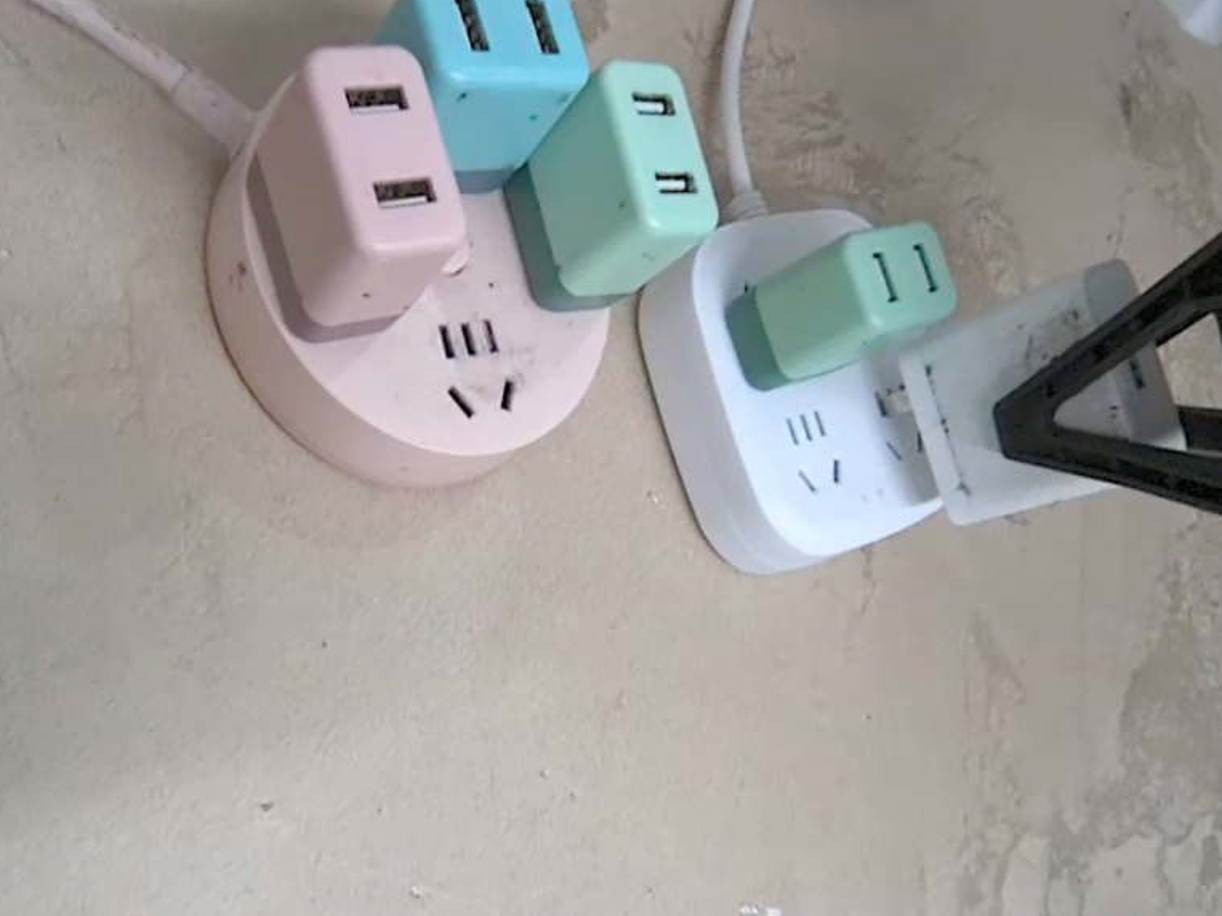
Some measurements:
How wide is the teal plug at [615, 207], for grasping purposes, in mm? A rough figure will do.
Something like 49 millimeters.

